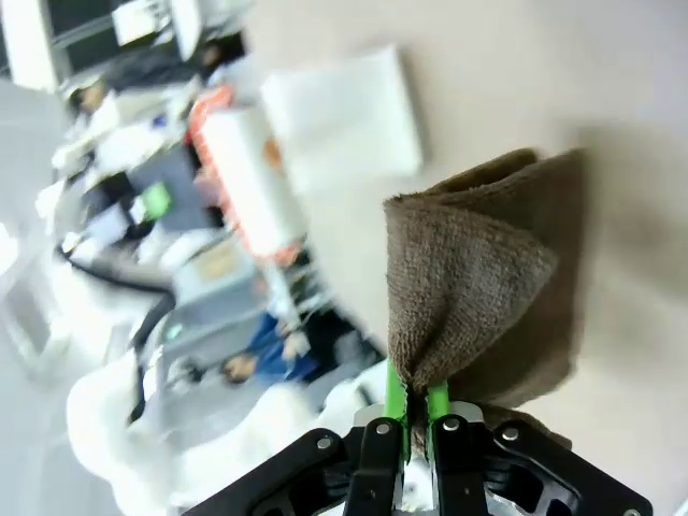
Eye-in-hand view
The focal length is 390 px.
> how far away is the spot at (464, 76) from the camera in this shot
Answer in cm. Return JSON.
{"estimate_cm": 22.4}
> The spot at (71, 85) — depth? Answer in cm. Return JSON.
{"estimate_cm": 423.7}
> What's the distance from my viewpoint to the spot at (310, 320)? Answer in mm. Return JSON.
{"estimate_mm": 2320}
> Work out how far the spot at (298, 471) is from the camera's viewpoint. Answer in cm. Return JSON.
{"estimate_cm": 9.3}
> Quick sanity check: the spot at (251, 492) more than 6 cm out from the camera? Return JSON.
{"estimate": true}
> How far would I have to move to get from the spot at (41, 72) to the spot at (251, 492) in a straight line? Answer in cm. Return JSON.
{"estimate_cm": 576.7}
